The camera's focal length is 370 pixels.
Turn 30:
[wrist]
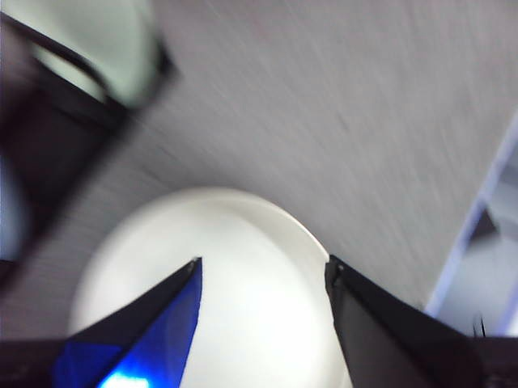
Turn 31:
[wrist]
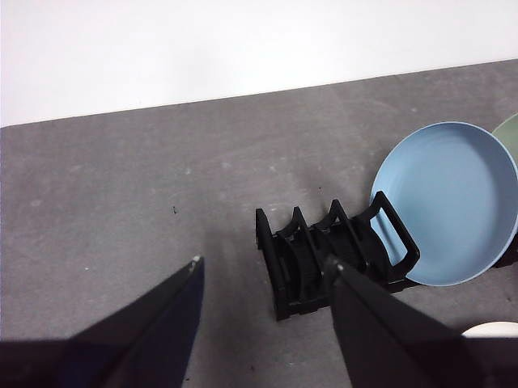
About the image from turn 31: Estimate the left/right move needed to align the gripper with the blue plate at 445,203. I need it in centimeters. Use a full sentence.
The off-center distance of the blue plate at 445,203 from the gripper centerline is 22.9 centimetres to the right.

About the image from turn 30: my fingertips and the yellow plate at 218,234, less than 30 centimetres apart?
yes

